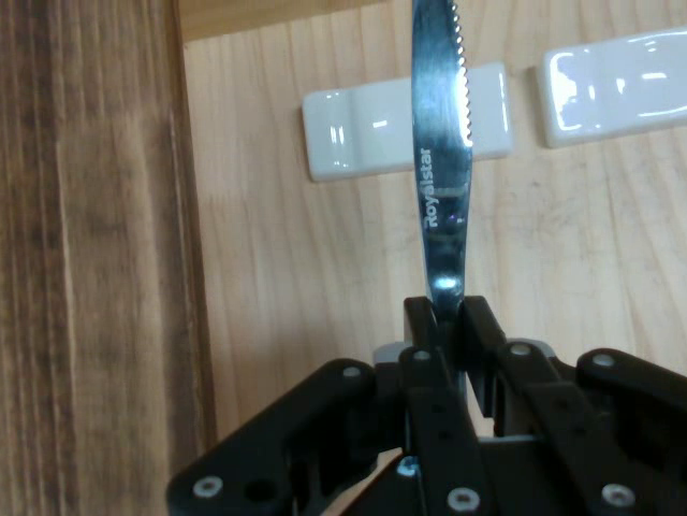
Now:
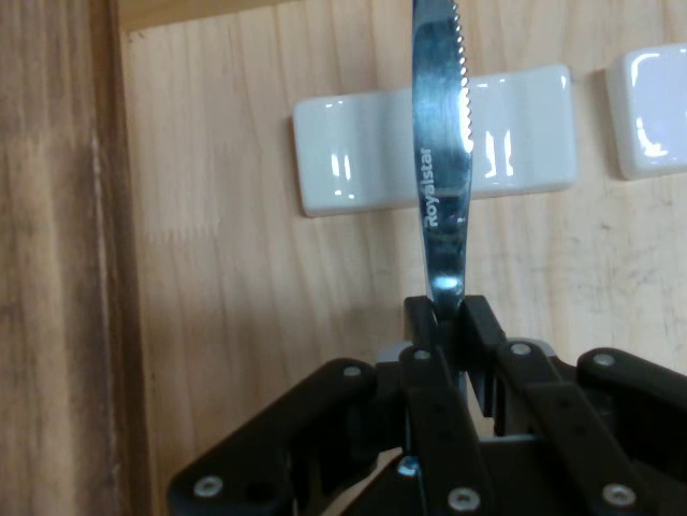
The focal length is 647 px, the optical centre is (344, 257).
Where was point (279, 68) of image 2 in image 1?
[291, 70]
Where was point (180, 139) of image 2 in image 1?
[217, 125]
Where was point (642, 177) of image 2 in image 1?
[563, 146]
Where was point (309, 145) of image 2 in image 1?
[314, 126]
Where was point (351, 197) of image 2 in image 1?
[346, 166]
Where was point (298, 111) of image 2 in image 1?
[306, 101]
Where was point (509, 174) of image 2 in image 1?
hidden
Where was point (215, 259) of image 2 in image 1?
[244, 216]
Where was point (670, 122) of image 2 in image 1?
[580, 103]
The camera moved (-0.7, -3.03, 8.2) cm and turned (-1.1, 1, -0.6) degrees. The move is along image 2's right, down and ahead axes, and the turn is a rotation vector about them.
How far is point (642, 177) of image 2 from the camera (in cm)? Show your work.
In image 1: (563, 146)
Lens distortion: small
With the camera's turn undone = (563, 146) rotated by (1.1, -1, 0.6) degrees = (552, 136)
Parallax in x = 552 - 642 = -90 px
Pixels from centre = 552 - 344 = 208 px
Depth = (focal length * move right - pixels from centre * move ahead) / parallax = (647 * (-0.7) - 208 * 8.2) / (-90) = (-452.9 - 1705.6) / (-90) = -2158.5 / (-90) = 24.0 cm
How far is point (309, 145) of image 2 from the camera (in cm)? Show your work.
In image 1: (314, 126)
Lens distortion: small
With the camera's turn undone = (314, 126) rotated by (1.1, -1, 0.6) degrees = (304, 113)
Parallax in y = 113 - 145 = -32 px
Pixels from centre = 113 - 257 = -144 px
Depth = (focal length * move down - pixels from centre * move ahead) / parallax = (647 * (-3.03) - (-144) * 8.2) / (-32) = (-1960.41 - (-1180.8)) / (-32) = -779.61 / (-32) = 24.4 cm
